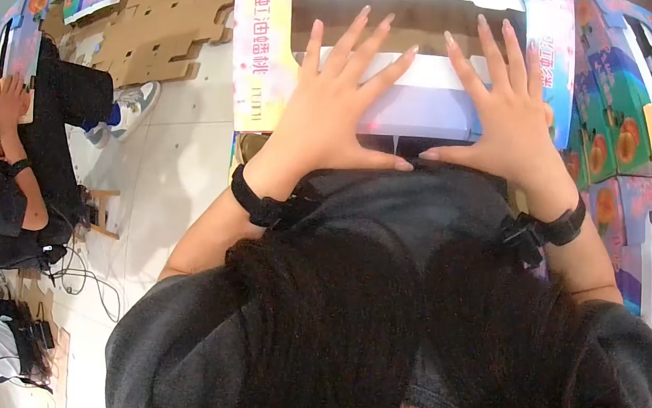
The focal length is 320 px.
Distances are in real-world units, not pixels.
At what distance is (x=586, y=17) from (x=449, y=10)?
38.8 cm

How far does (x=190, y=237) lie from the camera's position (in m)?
0.34

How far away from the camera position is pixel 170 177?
104.3cm

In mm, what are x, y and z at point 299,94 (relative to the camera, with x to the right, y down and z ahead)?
(-28, -109, 308)

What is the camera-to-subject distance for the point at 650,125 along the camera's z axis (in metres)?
0.30

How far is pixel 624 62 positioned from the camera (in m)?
0.33

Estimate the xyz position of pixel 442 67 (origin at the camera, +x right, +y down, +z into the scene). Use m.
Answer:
(0.128, -0.153, 0.320)

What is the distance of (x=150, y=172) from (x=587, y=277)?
1243 millimetres

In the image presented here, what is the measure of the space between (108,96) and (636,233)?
5.169 feet

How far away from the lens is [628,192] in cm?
38.6

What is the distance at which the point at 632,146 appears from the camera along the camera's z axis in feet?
1.16

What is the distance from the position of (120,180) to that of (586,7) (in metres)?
1.52

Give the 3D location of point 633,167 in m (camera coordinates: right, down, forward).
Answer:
(0.538, -0.063, 0.366)

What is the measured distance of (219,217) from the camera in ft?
1.07

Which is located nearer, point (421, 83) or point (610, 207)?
point (421, 83)

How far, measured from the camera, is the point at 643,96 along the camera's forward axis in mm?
321

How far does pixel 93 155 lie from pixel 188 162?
21.69 inches

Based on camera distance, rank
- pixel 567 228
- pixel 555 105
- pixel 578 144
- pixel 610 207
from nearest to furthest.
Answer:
pixel 567 228 < pixel 555 105 < pixel 610 207 < pixel 578 144

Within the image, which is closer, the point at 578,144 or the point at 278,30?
the point at 278,30

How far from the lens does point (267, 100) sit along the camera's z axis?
0.34 metres

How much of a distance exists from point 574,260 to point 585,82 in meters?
0.47

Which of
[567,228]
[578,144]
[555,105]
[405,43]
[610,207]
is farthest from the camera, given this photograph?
[578,144]
